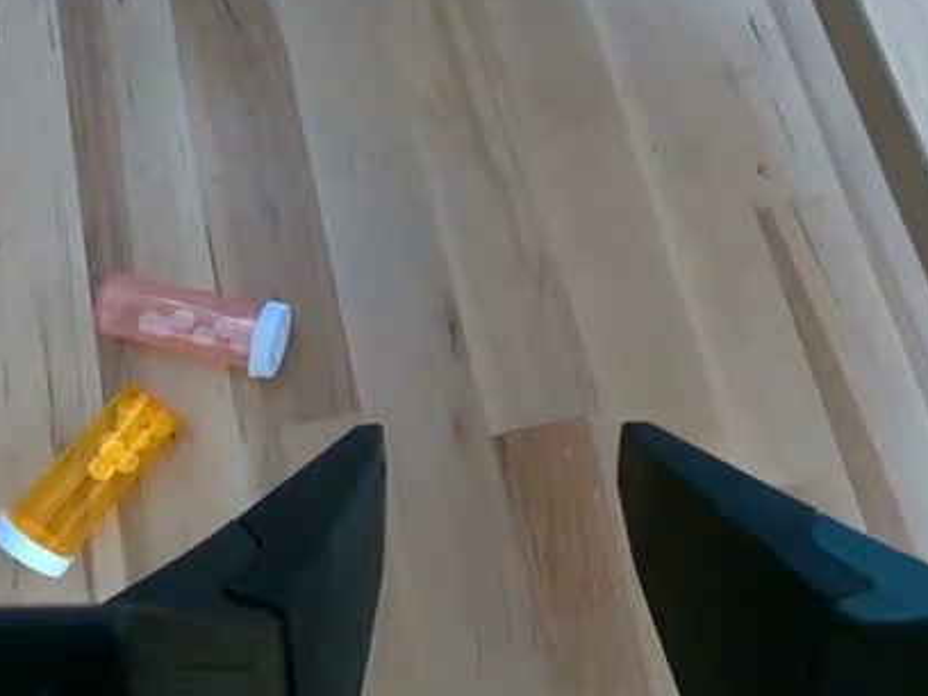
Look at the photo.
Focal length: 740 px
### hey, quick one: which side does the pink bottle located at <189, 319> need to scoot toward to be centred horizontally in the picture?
right

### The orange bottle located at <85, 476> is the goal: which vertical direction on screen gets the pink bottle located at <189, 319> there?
down

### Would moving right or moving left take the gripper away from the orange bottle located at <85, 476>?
right

